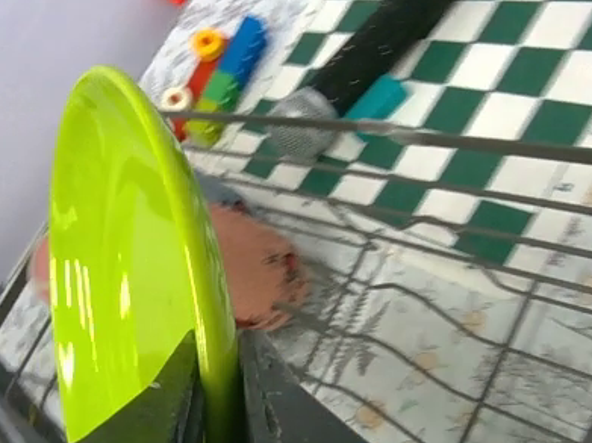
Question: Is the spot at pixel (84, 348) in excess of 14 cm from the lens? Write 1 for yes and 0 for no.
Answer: 1

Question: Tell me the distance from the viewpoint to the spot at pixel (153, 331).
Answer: 18.6 cm

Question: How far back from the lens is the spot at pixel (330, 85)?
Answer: 49.5 cm

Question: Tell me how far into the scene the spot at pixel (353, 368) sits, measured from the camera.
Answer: 40.4 cm

